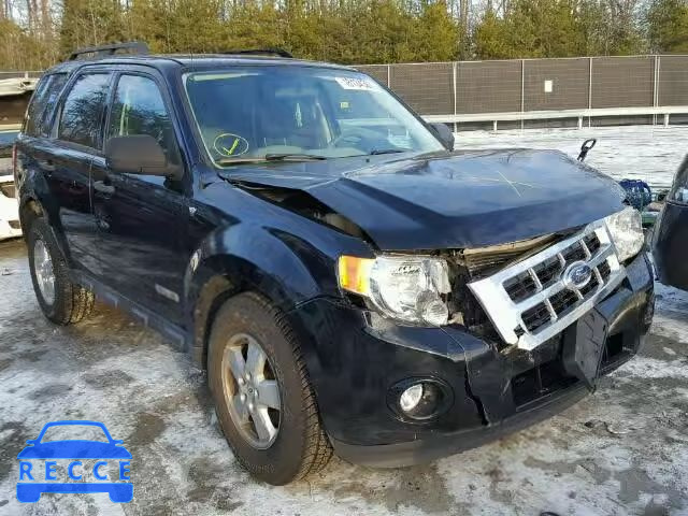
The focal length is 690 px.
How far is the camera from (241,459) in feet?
10.1

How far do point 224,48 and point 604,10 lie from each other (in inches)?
716

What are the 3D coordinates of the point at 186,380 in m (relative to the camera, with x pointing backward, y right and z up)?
(-4.16, -0.95, -0.74)

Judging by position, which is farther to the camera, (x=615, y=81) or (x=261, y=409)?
(x=615, y=81)

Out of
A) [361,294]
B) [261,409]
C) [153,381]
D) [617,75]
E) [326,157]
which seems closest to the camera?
[361,294]

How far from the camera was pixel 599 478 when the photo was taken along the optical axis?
295cm

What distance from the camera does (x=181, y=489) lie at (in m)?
3.03

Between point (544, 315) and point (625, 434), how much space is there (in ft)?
3.60

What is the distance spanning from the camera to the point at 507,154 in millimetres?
3422

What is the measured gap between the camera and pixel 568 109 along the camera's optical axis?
23.5 m

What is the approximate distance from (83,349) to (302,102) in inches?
91.7

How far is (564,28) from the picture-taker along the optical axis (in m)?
32.0

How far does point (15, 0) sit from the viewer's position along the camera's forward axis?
3672 cm

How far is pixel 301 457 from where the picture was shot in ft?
8.95

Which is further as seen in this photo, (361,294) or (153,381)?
(153,381)

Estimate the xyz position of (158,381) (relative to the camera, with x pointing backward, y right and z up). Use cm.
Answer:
(-418, -112, -75)

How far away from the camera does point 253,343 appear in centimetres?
284

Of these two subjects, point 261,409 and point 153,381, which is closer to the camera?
point 261,409

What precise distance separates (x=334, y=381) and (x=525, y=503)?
1000 mm

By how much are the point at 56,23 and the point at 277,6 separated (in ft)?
38.8

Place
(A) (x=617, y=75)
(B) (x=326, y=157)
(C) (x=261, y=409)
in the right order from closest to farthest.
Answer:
1. (C) (x=261, y=409)
2. (B) (x=326, y=157)
3. (A) (x=617, y=75)

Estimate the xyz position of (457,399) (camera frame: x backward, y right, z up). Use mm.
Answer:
(-2467, 406, -506)

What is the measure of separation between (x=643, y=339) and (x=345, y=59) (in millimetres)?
29083
